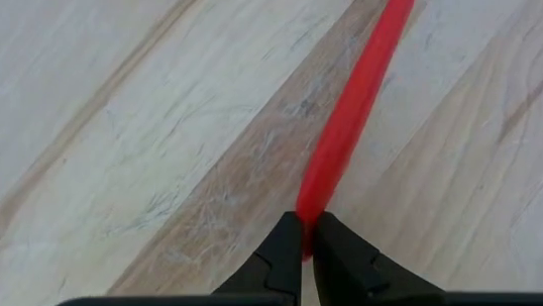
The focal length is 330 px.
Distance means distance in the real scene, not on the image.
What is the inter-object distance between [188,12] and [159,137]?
0.139 ft

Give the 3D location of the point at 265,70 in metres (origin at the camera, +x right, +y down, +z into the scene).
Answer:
(-0.002, -0.027, 0.107)

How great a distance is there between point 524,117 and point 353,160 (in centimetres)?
5.8

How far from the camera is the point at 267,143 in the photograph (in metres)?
0.10

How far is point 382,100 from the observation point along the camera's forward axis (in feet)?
0.35

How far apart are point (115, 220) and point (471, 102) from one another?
0.396ft

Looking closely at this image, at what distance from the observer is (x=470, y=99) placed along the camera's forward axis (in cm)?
10.7

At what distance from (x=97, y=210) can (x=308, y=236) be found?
6.6 cm

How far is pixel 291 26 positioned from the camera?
109 mm

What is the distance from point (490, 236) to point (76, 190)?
0.434 feet

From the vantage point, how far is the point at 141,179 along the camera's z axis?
0.338 feet

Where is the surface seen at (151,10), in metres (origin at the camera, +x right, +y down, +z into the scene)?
(-0.039, -0.047, 0.109)

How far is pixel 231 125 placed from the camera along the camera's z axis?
105 millimetres

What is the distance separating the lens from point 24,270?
99mm

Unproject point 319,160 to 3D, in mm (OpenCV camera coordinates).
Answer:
(14, 2, 96)

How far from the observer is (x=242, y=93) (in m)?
0.11

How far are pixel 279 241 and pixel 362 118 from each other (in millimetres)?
45

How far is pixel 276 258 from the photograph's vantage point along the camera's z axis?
71mm
